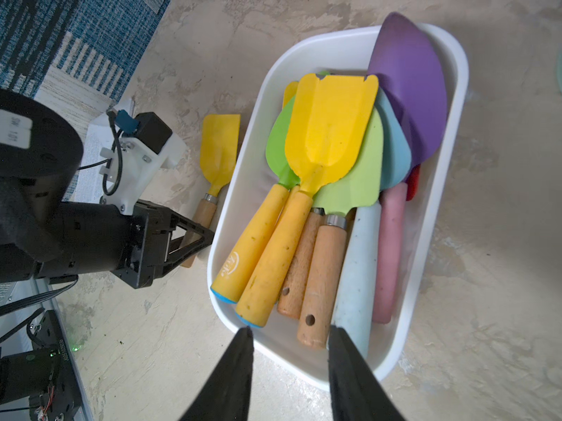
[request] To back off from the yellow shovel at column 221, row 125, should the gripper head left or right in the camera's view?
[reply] Right.
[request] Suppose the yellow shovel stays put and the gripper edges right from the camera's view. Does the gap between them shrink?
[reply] No.
